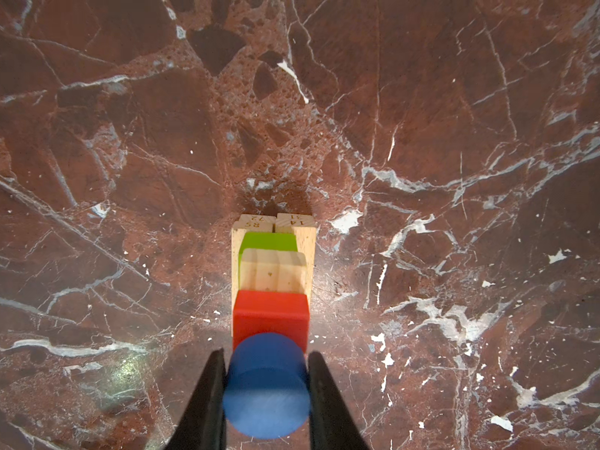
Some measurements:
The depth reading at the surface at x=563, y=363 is 23.8 centimetres.
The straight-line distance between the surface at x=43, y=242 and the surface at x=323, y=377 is 21.8 centimetres.
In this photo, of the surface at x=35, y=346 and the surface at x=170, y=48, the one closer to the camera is the surface at x=170, y=48.
